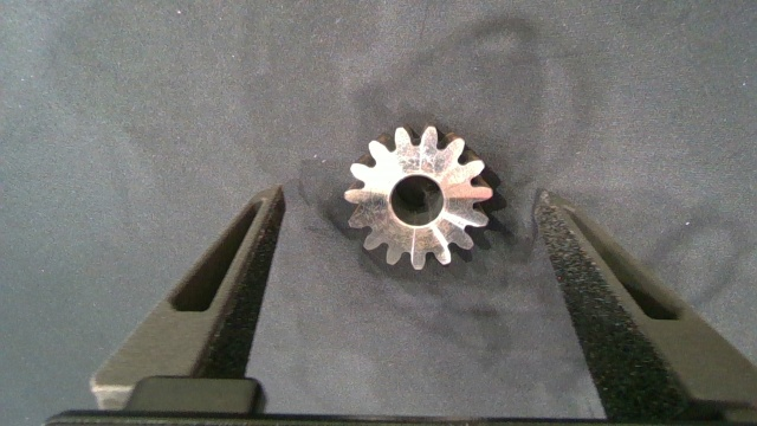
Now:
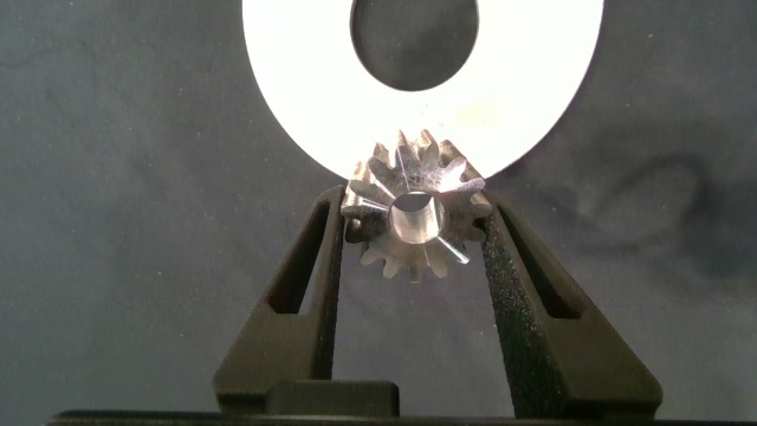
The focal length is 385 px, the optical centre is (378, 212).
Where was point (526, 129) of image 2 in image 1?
out of view
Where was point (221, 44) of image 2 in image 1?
out of view
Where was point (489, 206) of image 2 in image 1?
on the gripper
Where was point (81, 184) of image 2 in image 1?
out of view
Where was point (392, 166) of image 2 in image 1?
moved
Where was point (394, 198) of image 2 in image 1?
moved
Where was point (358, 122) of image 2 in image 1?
out of view
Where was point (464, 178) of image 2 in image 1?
moved
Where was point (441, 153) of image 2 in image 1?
moved
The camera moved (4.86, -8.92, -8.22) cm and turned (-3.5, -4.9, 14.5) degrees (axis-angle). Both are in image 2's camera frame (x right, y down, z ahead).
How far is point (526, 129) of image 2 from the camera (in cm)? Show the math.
Same point in image 1: out of view, so can't triangulate
Estimated depth ≈ 16.0 cm
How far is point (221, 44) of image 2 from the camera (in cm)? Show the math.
Same point in image 1: out of view, so can't triangulate
Estimated depth ≈ 16.3 cm
